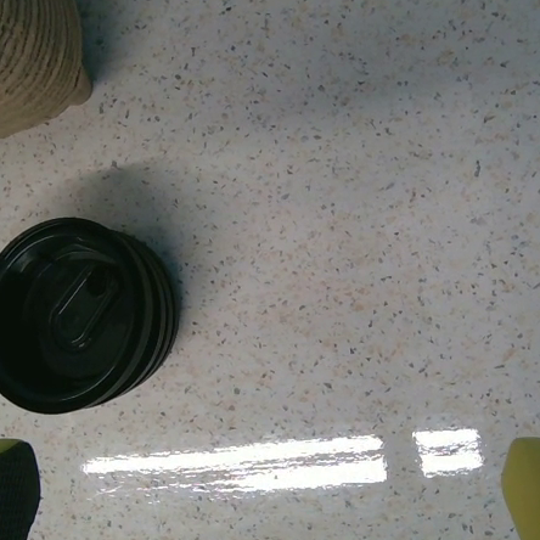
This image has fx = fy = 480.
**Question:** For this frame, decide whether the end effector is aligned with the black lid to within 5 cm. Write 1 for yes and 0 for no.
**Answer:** 0

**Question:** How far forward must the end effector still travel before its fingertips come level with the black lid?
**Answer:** 13 cm

